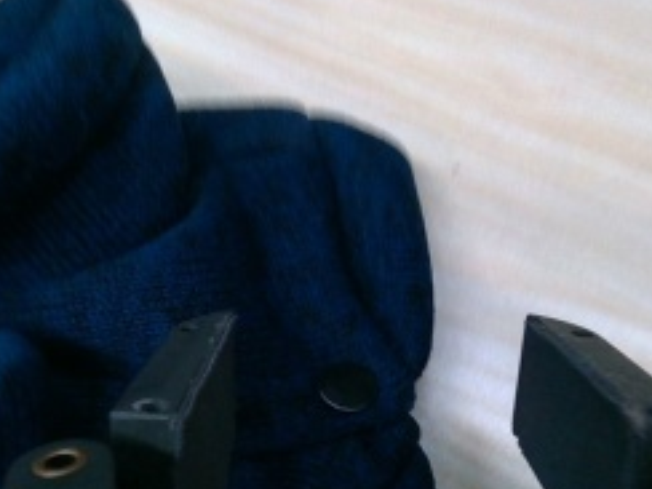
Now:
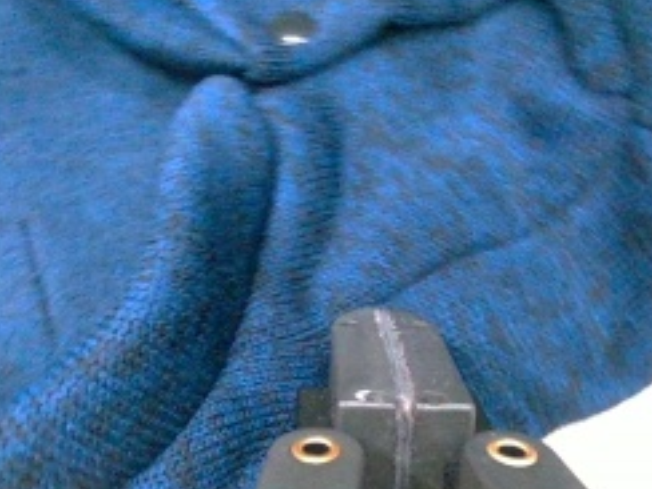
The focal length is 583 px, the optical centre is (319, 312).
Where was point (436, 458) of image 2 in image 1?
moved
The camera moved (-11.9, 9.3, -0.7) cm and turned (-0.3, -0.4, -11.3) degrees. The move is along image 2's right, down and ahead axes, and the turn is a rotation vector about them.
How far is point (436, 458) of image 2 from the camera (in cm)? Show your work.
Match in image 1: it moved, so can't triangulate
Depth by eye ≈ 8.2 cm
